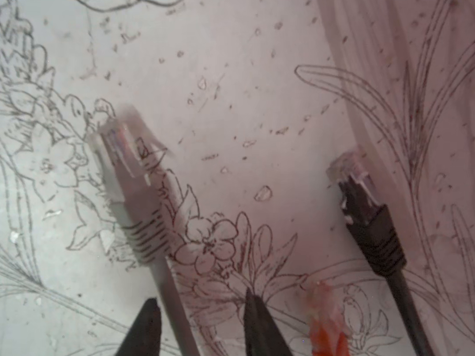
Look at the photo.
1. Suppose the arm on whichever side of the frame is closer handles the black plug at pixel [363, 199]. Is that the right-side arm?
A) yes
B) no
A
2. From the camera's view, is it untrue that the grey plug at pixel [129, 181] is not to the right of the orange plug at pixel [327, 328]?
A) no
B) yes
A
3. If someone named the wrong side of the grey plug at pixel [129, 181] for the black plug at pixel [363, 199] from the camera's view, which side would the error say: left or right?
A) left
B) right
A
